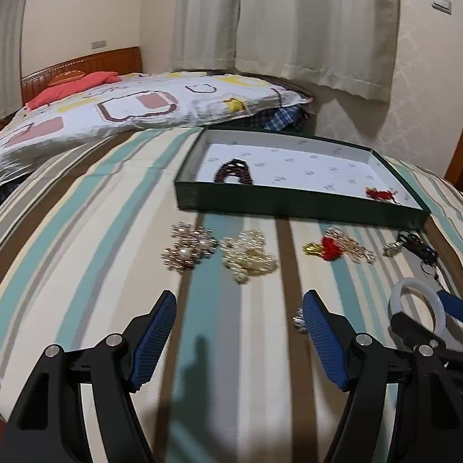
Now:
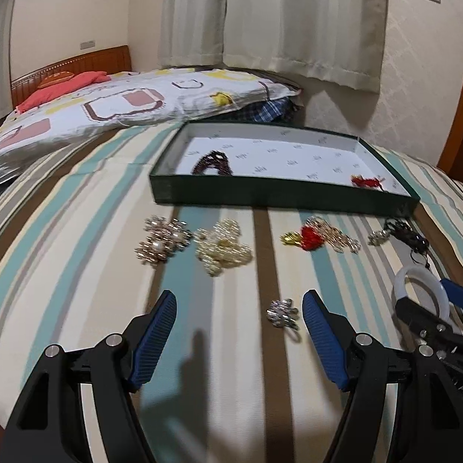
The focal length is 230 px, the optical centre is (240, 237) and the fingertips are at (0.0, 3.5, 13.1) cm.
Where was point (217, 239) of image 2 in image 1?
[244, 248]
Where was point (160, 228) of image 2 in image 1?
[186, 235]
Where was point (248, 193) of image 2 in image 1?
[270, 202]
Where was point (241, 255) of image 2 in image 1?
[268, 264]
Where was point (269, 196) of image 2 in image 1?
[290, 206]
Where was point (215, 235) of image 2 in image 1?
[242, 243]
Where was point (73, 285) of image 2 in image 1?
[96, 289]
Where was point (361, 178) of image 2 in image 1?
[375, 191]
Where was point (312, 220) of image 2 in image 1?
[331, 231]
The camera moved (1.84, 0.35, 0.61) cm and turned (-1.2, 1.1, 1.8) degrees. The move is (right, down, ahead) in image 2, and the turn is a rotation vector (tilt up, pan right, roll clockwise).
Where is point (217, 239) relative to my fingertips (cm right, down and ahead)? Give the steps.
Match in image 1: (244, 248)
Lens distortion: small
Corrected for the turn = (244, 248) rotated by (1.2, -1.1, -1.8) degrees = (240, 243)
Disparity in x = 240 − 217 = 23 px
Pixels from centre = 240 − 240 = 0 px
Depth = (focal length × move right − pixels from centre × move ahead) / disparity = (230 × 1.84 − 0 × 0.61) / 23 = (423.2 − 0) / 23 = 423.2 / 23 = 18.4 cm
Right of the camera = (x − centre x) × depth / focal length = (217 − 240) × 18.4 / 230 = -1.8 cm
Down from the camera = (y − centre y) × depth / focal length = (239 − 237) × 18.4 / 230 = 0.2 cm
From the fingertips = (right, down, depth) − fingertips = (-1.8, 0.2, 18.4) − (0.0, 3.5, 13.1) = (-1.8, -3.3, 5.3) cm
Is that point where the fingertips would close? no
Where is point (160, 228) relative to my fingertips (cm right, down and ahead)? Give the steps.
Match in image 1: (186, 235)
Lens distortion: too large to triangulate
Depth by eye ≈ 18.8 cm
Right of the camera ≈ -6.9 cm
Down from the camera ≈ -0.8 cm
From the fingertips = (right, down, depth) − fingertips = (-6.9, -0.8, 18.8) − (0.0, 3.5, 13.1) = (-6.9, -4.3, 5.7) cm
Is that point where the fingertips would close? no
